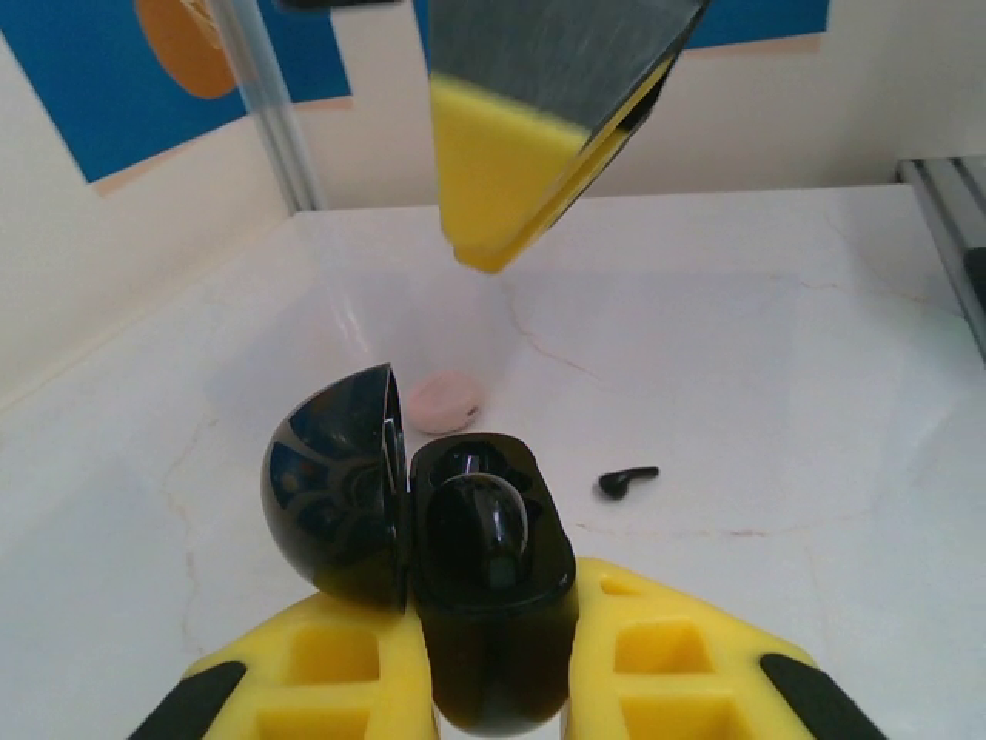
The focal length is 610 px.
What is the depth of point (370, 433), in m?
0.072
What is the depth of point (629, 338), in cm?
42.6
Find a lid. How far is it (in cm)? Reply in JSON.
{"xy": [333, 463], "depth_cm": 6.9}
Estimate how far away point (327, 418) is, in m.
0.075
